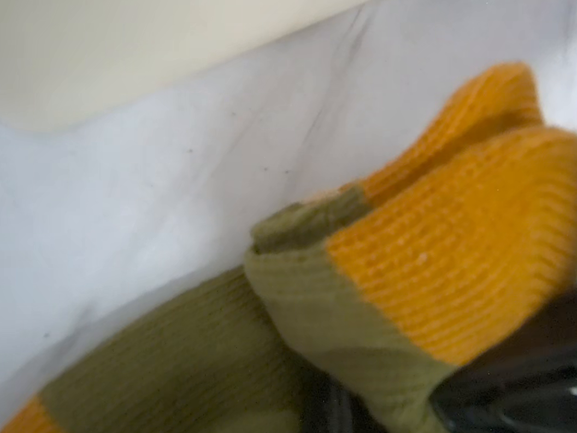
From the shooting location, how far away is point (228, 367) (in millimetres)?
92

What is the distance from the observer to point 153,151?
94 millimetres

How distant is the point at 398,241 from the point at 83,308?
69 mm

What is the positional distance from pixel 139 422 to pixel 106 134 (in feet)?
0.190

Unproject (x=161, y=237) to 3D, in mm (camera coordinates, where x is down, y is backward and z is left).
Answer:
(4, -94, 29)

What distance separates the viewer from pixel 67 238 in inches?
3.44

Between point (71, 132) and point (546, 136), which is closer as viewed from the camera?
point (546, 136)

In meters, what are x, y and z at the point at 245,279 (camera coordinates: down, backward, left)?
(0.014, -0.094, 0.009)

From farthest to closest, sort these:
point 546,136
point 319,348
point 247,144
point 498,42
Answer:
point 498,42, point 247,144, point 319,348, point 546,136

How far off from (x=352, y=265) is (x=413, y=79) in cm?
9.4

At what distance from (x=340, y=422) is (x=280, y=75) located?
0.084m

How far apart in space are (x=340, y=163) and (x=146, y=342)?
6.6 cm

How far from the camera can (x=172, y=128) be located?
96 millimetres

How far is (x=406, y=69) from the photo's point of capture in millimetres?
126

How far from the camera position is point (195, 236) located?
0.097 meters

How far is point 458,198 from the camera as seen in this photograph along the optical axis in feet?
0.170

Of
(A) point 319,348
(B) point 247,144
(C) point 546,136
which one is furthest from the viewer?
(B) point 247,144

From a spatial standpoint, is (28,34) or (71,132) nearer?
(28,34)

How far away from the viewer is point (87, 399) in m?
0.083

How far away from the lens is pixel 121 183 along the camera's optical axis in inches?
3.60

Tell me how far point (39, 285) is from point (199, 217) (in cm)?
3.3

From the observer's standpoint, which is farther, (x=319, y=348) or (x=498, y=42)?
(x=498, y=42)

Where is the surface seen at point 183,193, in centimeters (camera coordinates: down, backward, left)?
(-0.6, -9.6, 2.5)
